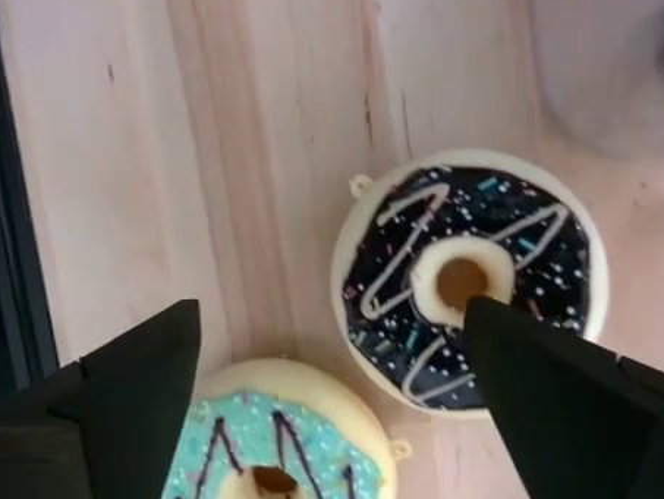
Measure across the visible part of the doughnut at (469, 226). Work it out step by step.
Physical size ≈ 7.8 cm
Opposite edges: (338, 325), (598, 238)
Size in pixels = sqrt((598 - 338)^2 + (325 - 238)^2) = 274 px
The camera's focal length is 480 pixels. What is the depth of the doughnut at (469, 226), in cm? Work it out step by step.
Depth = focal length * physical size / size in pixels = 480 * 7.8 / 274 = 13.7 cm
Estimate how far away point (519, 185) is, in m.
0.132
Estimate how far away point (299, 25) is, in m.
0.164
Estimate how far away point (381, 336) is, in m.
0.140
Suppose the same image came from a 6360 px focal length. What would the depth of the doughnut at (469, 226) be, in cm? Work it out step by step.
Depth = focal length * physical size / size in pixels = 6360 * 7.8 / 274 = 181.1 cm
